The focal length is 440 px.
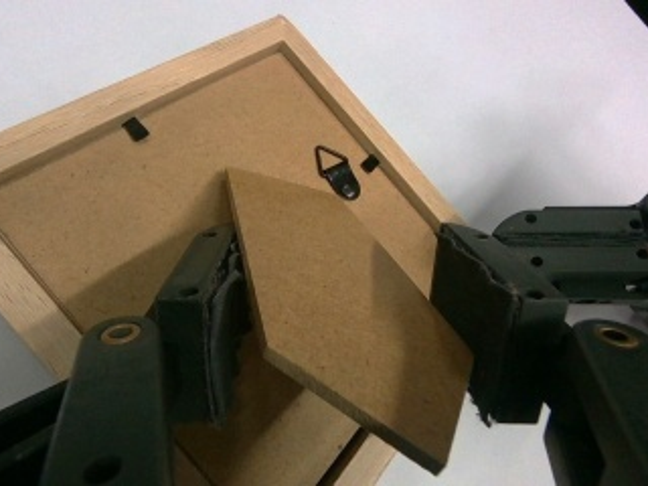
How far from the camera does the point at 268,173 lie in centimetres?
12.6

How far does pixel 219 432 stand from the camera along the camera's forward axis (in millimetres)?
97

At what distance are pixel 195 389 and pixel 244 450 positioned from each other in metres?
0.038

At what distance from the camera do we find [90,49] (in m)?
0.144

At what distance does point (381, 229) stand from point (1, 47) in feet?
0.434

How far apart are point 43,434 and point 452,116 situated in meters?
0.209

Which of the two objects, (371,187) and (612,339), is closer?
(612,339)

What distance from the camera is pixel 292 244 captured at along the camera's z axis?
8.9 centimetres

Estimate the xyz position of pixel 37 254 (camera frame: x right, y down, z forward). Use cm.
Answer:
(-6.3, 0.2, 9.2)

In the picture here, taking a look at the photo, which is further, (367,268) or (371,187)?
(371,187)

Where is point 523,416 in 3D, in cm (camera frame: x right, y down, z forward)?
(3.2, 2.8, 7.2)

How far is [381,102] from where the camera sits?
198mm

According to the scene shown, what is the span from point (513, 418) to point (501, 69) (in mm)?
230

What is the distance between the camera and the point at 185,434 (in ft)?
0.286

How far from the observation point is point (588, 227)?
4.92 inches

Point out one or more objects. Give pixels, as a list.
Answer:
- metal hanger (337, 171)

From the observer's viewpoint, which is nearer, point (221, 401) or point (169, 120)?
point (221, 401)

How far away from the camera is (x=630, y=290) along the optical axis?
0.123 meters
